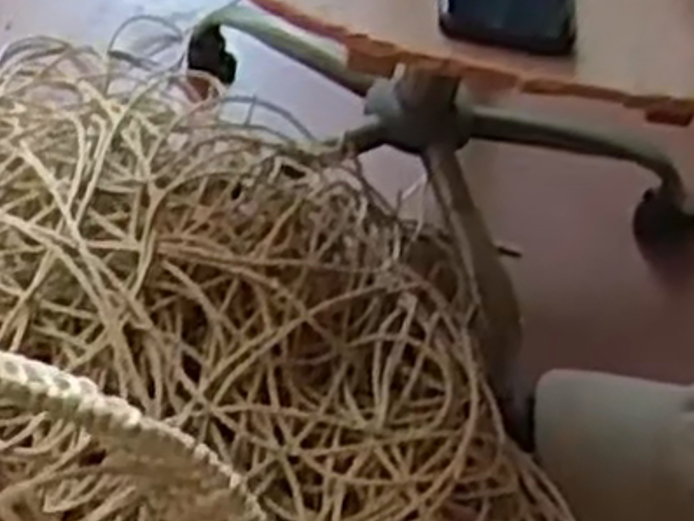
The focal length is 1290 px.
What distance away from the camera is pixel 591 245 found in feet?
3.799

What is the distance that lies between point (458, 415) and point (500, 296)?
11.6cm

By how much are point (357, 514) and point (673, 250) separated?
1.522 ft

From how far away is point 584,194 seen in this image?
1.167 metres

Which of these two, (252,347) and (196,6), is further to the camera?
(196,6)

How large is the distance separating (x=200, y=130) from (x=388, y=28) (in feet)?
1.098

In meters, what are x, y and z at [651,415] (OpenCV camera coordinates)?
(0.221, 0.114, 0.981)

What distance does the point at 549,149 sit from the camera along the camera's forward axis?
3.898ft

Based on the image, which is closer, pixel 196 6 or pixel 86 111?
pixel 86 111

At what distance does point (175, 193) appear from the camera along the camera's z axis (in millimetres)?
964

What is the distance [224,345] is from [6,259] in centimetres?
17.8

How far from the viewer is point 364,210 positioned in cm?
101.3

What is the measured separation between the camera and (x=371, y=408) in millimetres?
933

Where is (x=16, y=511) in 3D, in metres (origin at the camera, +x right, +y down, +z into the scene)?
(-0.097, 0.074, 0.373)

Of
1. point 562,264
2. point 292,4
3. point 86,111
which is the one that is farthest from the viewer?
point 562,264

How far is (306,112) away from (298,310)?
0.296 metres

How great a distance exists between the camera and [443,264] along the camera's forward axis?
3.626 ft

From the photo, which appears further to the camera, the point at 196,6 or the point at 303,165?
the point at 196,6

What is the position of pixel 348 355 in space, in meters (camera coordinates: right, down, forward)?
(0.001, 0.070, 0.959)

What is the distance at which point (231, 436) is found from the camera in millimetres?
894

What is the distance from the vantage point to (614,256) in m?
1.148

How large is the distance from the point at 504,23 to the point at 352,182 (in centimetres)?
32.6

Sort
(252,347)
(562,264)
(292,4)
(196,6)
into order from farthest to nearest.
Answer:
(196,6) → (562,264) → (252,347) → (292,4)
